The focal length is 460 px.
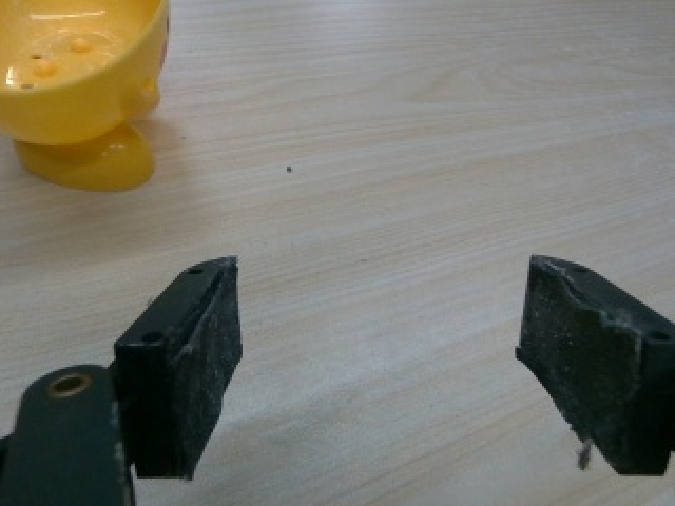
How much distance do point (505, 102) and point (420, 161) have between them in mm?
89

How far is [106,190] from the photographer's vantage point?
0.565 ft

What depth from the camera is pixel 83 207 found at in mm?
167

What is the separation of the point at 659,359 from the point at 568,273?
2.4 cm

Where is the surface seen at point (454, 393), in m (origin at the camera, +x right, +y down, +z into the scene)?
(0.037, 0.045, 0.145)

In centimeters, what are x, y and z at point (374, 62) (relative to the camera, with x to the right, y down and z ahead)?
(2.2, -11.3, 26.9)

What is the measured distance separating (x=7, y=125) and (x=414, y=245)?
141 mm

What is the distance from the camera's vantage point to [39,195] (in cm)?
16.7

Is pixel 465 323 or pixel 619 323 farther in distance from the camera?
pixel 465 323

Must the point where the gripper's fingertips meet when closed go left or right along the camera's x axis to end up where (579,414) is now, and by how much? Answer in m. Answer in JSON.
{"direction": "right", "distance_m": 0.031}

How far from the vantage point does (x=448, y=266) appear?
178 millimetres

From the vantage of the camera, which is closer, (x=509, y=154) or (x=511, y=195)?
(x=511, y=195)

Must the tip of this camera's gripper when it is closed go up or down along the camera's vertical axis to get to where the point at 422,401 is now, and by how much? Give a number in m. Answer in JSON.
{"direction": "down", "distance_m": 0.039}

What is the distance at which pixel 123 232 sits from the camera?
0.163 metres

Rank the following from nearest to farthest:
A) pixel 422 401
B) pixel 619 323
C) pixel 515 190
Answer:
pixel 619 323 → pixel 422 401 → pixel 515 190

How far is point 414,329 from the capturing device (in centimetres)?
15.8

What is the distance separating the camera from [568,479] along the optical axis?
5.25 inches

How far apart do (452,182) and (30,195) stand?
171mm

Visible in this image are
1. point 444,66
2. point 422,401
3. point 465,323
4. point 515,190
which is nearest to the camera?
point 422,401

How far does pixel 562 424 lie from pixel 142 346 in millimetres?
134

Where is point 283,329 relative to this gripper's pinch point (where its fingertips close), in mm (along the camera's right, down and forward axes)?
(-29, 18, 36)

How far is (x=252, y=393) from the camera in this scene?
0.135 meters

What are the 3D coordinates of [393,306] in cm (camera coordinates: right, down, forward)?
(2.0, 1.9, 16.2)

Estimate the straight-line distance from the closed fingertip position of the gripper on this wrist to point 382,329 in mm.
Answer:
46

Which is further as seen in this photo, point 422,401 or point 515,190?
point 515,190

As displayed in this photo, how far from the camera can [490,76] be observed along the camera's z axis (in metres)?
0.283

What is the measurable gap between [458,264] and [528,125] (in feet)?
0.403
